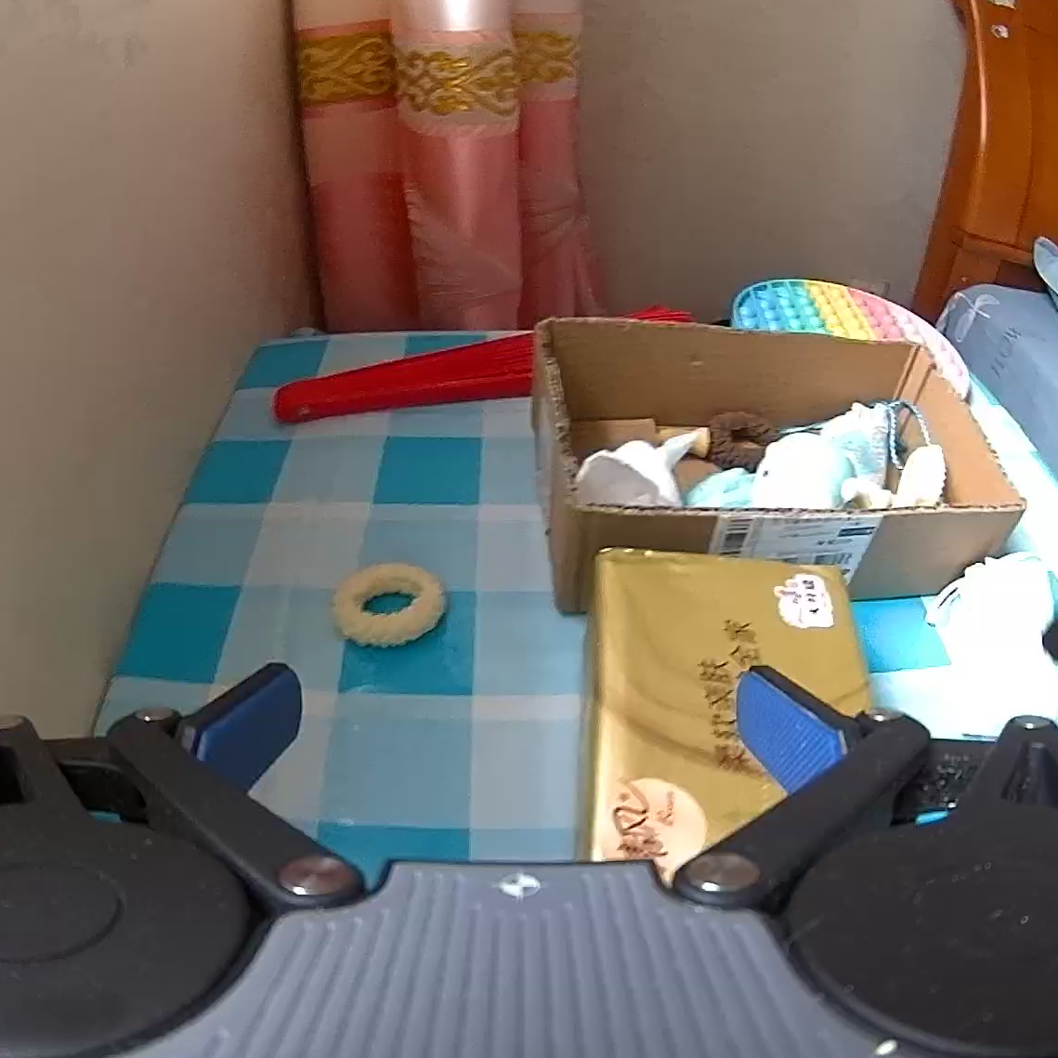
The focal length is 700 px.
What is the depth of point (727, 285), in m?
1.157
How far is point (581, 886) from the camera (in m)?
0.060
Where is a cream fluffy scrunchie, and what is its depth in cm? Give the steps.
Position in the image: (421, 615)
Edge pixels: (333, 604), (444, 604)
Size in pixels = 444 - 333 = 111 px
True size ~ 4.8 cm
Depth = focal length * true size / size in pixels = 700 * 4.8 / 111 = 30.3 cm
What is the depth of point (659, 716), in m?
0.194
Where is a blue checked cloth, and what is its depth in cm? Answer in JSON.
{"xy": [441, 745], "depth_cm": 25.3}
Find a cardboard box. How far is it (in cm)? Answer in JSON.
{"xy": [596, 368], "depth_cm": 36.2}
